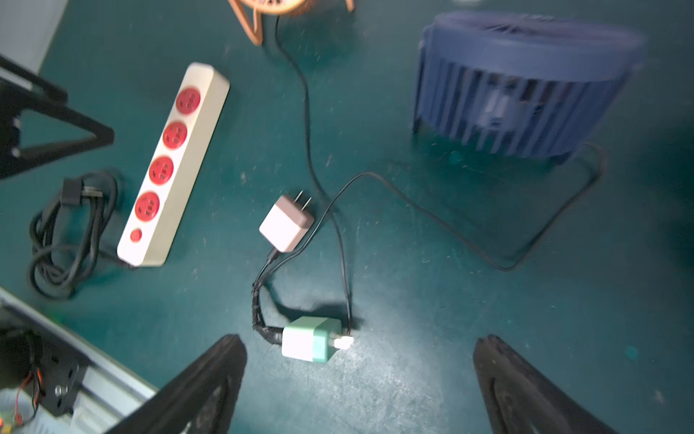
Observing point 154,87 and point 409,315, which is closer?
point 409,315

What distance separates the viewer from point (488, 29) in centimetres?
16.1

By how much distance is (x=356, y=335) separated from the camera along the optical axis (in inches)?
9.95

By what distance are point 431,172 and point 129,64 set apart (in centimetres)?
51.5

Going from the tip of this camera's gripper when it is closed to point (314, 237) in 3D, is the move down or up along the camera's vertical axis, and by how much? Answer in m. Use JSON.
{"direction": "up", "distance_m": 0.023}

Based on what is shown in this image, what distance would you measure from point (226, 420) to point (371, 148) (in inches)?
9.81

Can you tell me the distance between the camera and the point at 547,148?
18.7cm

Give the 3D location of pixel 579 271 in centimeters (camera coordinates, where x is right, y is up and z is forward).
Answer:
(20.2, -5.0, 21.9)

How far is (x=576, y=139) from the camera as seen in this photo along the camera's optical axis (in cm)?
18.4

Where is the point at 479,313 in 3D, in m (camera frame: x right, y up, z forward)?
(0.117, -0.090, 0.231)

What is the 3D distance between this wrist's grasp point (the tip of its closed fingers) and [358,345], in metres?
0.174

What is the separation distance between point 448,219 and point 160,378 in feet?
1.253

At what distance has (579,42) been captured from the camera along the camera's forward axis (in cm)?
14.5

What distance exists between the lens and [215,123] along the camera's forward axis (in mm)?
335

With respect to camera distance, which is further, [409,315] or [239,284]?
[239,284]

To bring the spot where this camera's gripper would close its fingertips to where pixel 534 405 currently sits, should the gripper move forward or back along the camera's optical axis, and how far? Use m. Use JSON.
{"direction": "back", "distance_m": 0.031}

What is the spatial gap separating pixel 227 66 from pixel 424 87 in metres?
0.309

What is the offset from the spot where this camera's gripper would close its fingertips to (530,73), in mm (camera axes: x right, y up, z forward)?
(104, 128, 51)

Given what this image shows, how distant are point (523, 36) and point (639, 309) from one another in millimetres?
232

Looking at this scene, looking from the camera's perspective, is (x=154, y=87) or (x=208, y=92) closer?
(x=208, y=92)

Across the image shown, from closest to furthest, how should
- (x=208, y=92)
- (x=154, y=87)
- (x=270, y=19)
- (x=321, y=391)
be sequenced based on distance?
(x=321, y=391)
(x=208, y=92)
(x=270, y=19)
(x=154, y=87)

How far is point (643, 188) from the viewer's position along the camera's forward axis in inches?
8.58

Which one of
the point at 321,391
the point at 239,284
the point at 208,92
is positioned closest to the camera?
the point at 321,391

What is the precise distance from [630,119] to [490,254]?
0.578 feet

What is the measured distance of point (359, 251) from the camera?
267 millimetres

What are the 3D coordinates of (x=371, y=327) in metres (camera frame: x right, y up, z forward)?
(0.017, -0.111, 0.251)

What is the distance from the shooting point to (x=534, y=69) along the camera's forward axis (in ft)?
0.476
